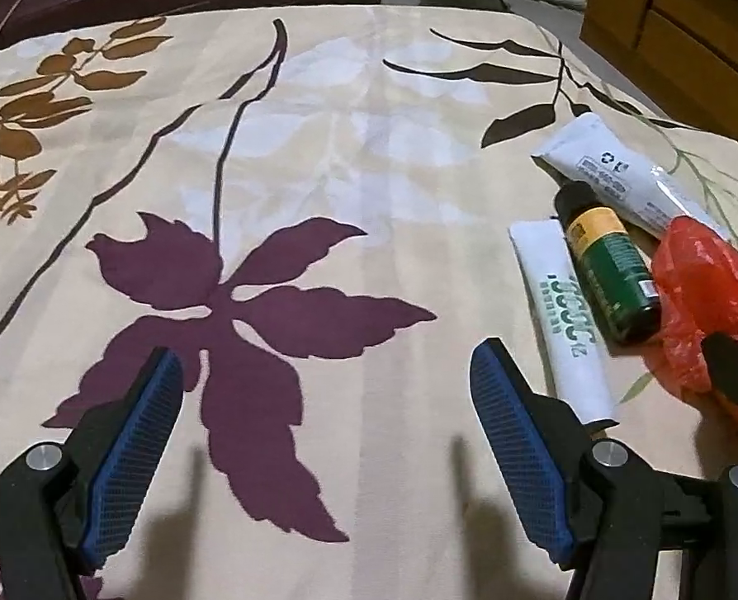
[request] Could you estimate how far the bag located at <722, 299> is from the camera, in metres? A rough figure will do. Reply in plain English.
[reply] The depth of the bag located at <722, 299> is 0.14 metres.
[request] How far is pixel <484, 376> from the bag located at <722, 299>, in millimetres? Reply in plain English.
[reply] The straight-line distance between pixel <484, 376> and the bag located at <722, 299> is 100 millimetres.
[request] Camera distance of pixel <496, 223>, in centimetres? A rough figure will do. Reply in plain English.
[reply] The estimated depth of pixel <496, 223> from the camera is 20 centimetres.
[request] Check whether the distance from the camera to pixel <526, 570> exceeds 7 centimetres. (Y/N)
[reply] Y
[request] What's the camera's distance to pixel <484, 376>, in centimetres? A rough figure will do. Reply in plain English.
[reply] Pixel <484, 376> is at a depth of 11 centimetres.
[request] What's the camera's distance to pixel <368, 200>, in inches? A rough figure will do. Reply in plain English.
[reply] Pixel <368, 200> has a depth from the camera of 8 inches.
